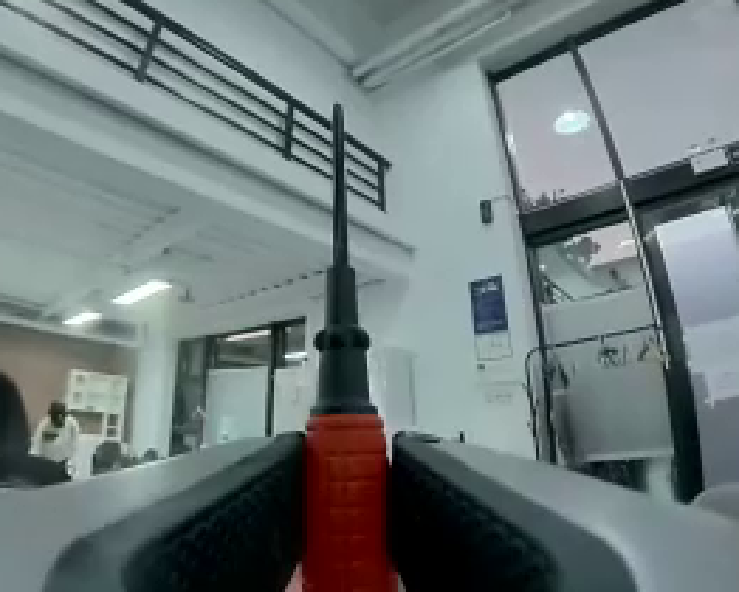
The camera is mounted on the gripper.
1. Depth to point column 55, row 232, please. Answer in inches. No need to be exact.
127in
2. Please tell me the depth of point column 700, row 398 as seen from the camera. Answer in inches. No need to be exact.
103in
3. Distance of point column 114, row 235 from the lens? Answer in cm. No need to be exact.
338cm
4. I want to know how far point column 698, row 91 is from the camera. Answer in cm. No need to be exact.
282cm
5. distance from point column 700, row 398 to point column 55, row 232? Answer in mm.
5314mm
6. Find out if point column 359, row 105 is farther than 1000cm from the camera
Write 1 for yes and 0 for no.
0
